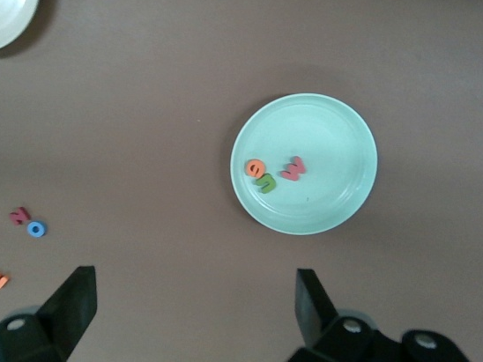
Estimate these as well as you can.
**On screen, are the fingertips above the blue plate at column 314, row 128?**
No.

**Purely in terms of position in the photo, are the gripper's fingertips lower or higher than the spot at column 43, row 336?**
In the photo, the gripper's fingertips appear higher than the spot at column 43, row 336.

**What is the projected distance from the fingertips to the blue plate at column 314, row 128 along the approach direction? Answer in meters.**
Around 0.32 m forward.

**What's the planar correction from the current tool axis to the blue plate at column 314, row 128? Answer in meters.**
You'd move 0.14 m right and 0.06 m up.

